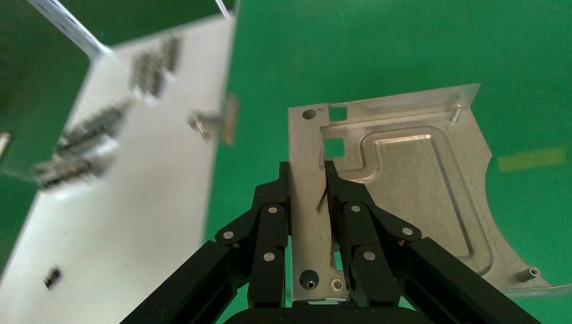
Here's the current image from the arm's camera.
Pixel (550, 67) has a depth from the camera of 12 inches.
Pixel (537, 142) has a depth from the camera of 11 inches.
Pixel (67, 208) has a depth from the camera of 23 inches.
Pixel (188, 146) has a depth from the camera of 22 inches.
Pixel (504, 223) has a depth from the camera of 10 inches.
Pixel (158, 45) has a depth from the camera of 29 inches.
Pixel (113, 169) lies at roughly 23 inches from the camera.
